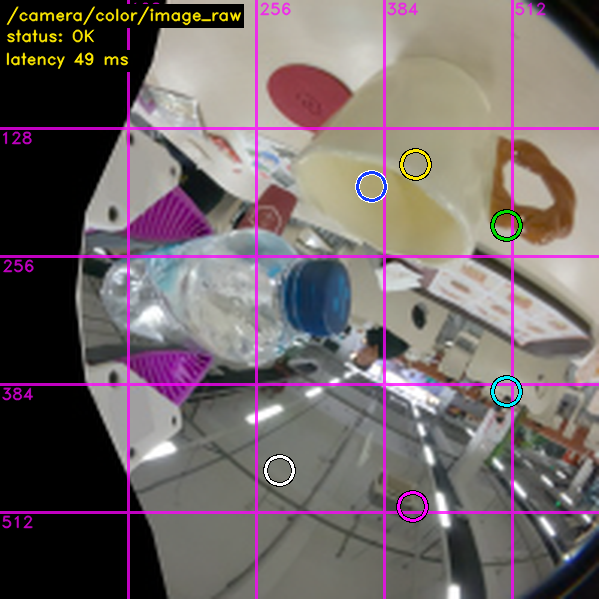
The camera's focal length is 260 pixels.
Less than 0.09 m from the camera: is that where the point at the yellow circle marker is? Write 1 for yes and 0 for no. 1
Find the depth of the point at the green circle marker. 0.09 m, roughly.
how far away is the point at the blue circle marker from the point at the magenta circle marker Best guess: 4.57 m.
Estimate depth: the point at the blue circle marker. Depth: 0.14 m.
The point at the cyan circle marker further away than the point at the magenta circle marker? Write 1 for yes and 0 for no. 0
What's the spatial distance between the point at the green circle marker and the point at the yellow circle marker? Close to 0.06 m.
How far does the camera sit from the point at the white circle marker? Approximately 3.57 m.
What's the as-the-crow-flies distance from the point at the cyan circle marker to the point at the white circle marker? My estimate is 4.00 m.
